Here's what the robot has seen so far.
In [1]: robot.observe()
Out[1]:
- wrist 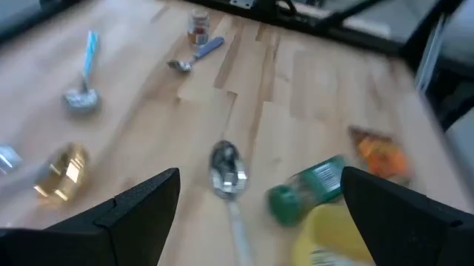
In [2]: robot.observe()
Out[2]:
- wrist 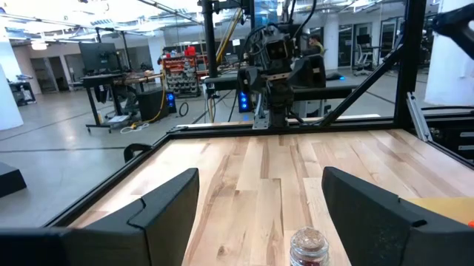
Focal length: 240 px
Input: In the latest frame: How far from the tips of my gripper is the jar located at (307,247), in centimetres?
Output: 18.1 cm
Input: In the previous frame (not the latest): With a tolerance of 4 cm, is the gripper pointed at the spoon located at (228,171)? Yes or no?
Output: no
